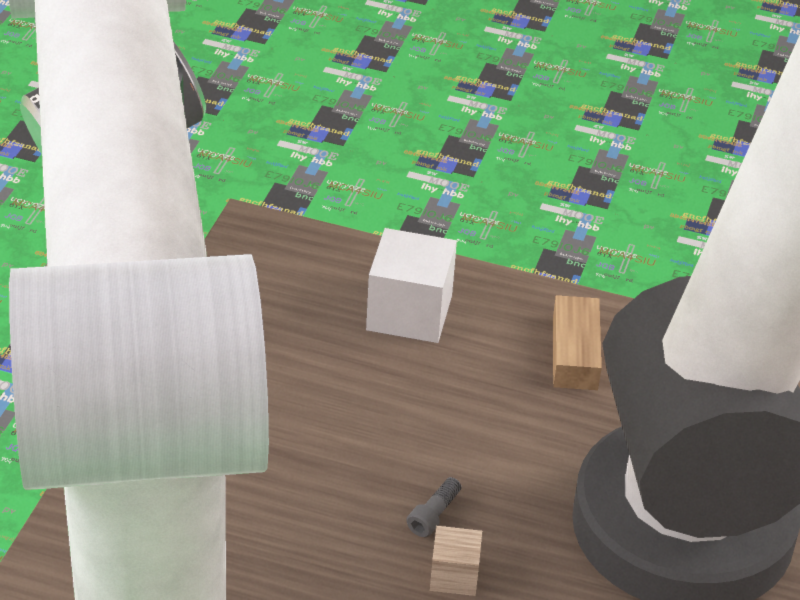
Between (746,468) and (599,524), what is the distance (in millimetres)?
115

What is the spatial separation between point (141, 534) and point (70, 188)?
161mm

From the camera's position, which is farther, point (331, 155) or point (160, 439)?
point (331, 155)

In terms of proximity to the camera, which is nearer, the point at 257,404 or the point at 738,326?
the point at 257,404

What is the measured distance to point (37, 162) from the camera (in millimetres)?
2941

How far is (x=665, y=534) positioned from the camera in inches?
48.67

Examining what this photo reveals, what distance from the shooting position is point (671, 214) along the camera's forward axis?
2922mm

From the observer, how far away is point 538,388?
1378 millimetres

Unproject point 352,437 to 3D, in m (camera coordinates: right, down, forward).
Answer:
(-0.032, 0.092, 1.334)

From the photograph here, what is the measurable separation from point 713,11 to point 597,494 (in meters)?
2.19

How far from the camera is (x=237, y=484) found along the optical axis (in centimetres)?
129.8

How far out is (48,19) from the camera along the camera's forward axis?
3.417ft

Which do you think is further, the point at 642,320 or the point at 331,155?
the point at 331,155

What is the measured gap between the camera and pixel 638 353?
1200 mm

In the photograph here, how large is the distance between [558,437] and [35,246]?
1591 millimetres

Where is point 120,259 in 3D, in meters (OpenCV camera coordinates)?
(-0.118, -0.017, 0.847)

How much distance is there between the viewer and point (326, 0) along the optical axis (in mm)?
3295
